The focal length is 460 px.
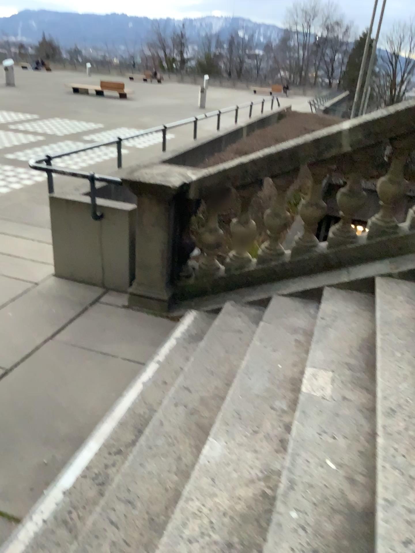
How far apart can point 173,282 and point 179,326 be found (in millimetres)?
495

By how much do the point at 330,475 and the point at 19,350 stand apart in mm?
2354

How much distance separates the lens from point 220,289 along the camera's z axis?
3.84 m

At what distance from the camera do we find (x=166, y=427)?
2312mm

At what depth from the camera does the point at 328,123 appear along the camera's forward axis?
321 cm

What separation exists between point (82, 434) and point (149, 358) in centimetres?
80

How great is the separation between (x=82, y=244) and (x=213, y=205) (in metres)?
1.28

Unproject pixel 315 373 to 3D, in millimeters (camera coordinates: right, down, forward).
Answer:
(551, 523, 2334)

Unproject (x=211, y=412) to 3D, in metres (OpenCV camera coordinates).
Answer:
(0.03, 0.75, 2.42)

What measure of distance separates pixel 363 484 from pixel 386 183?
213 cm

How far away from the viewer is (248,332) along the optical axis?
3.18 meters

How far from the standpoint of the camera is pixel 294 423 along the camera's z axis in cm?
202

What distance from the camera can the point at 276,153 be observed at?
3.29 metres

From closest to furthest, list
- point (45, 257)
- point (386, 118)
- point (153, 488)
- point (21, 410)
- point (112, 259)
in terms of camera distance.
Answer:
point (153, 488)
point (21, 410)
point (386, 118)
point (112, 259)
point (45, 257)

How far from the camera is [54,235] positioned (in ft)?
13.6

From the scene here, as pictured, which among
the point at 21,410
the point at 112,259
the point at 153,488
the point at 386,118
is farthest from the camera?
the point at 112,259

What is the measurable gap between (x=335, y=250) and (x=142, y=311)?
5.43ft

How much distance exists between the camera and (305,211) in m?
3.44

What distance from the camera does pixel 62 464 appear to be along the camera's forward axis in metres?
2.38

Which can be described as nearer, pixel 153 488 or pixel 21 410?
pixel 153 488

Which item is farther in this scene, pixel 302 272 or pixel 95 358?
pixel 302 272

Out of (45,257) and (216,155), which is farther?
(45,257)

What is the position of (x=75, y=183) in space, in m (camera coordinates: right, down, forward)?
(-1.13, -0.75, 3.97)
